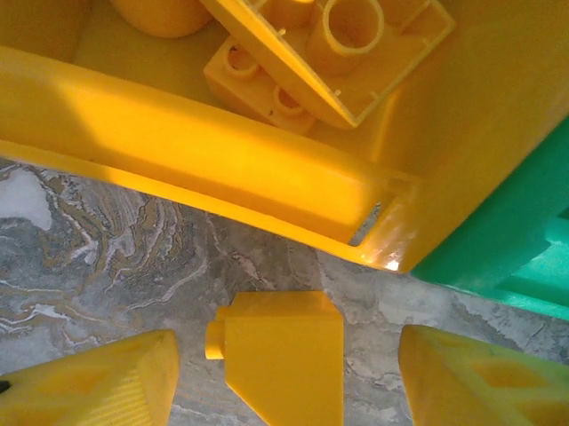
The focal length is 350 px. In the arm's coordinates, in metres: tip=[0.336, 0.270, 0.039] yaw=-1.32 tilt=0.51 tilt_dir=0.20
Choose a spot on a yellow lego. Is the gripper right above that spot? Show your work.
Yellow lego: at (279, 341)
Going straight down, the gripper lands at: (289, 344)
Gap right in the picture ≈ -0.003 m
Gap up in the picture ≈ 0.004 m
Picture right, in the arm's axes = (cos(yaw), sin(yaw)) = (cos(-1.32), sin(-1.32)) = (0.248, -0.969)
Picture up, in the arm's axes = (-sin(yaw), cos(yaw)) = (0.969, 0.248)
Move = gap right * picture right + gap up * picture up = -0.003 * (0.248, -0.969) + 0.004 * (0.969, 0.248) = (0.003, 0.004) m
Target = tip + move = (0.336, 0.270) + (0.003, 0.004) = (0.339, 0.274) m
Length of the move = sqrt(0.003^2 + 0.004^2) = 0.005 m
Lined up (within 0.02 m)? 0.005 < 0.02, so yes
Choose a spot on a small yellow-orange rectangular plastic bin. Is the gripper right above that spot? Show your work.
Small yellow-orange rectangular plastic bin: at (105, 101)
Going straight down, the gripper lands at: (289, 344)
Gap right in the picture ≈ -0.036 m
Gap up in the picture ≈ 0.057 m
Picture right, in the arm's axes = (cos(yaw), sin(yaw)) = (cos(-1.32), sin(-1.32)) = (0.248, -0.969)
Picture up, in the arm's axes = (-sin(yaw), cos(yaw)) = (0.969, 0.248)
Move = gap right * picture right + gap up * picture up = -0.036 * (0.248, -0.969) + 0.057 * (0.969, 0.248) = (0.046, 0.049) m
Target = tip + move = (0.336, 0.270) + (0.046, 0.049) = (0.382, 0.319) m
Length of the move = sqrt(0.046^2 + 0.049^2) = 0.067 m
Lined up (within 0.02 m)? 0.067 >= 0.02, so no
